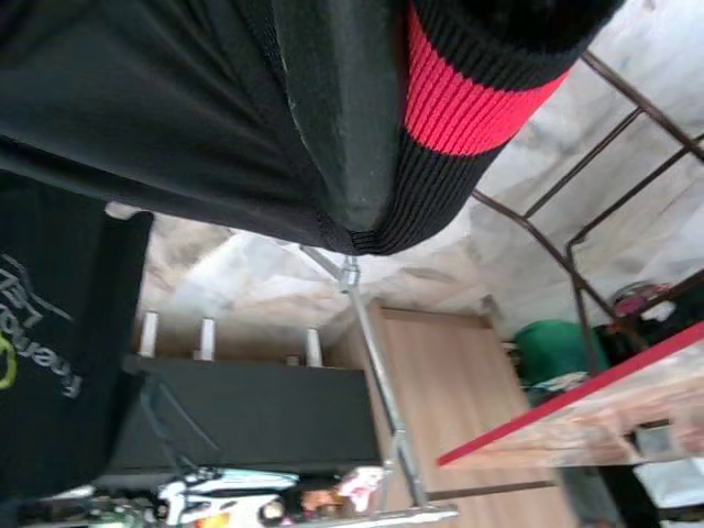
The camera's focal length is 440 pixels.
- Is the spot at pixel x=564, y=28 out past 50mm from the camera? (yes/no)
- yes
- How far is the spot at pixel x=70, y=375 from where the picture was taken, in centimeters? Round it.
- 67cm
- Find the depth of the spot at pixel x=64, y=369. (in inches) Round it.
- 26in
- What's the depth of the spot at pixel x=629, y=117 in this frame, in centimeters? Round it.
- 97cm
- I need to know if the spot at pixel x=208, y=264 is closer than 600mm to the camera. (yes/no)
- no
